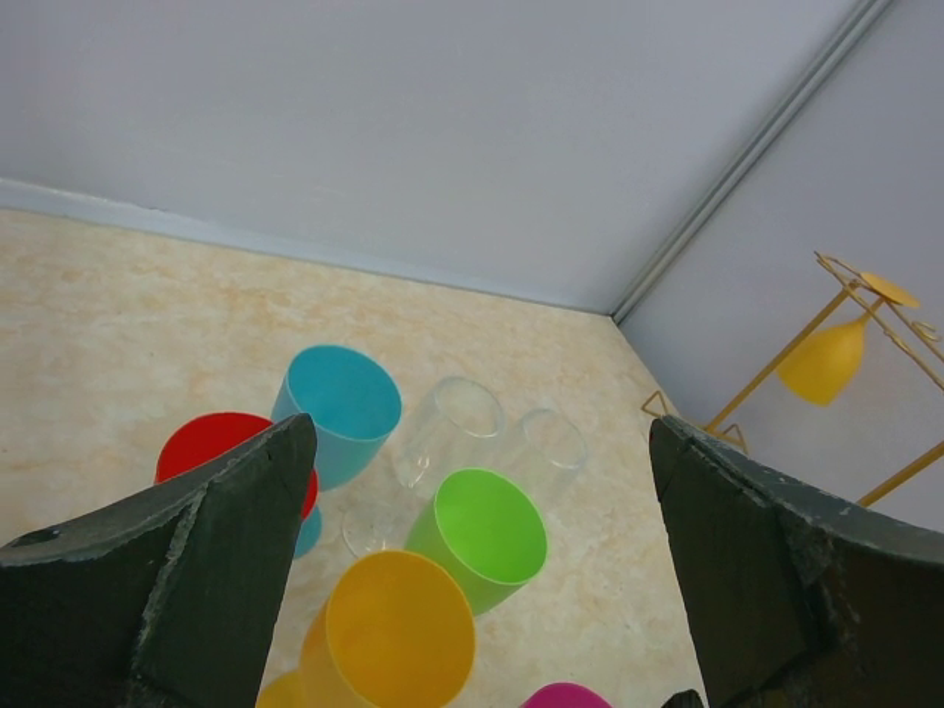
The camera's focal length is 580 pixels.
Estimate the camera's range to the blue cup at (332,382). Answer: 0.428 meters.
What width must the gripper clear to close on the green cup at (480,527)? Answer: 0.081 meters.
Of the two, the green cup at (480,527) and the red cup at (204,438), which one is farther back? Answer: The green cup.
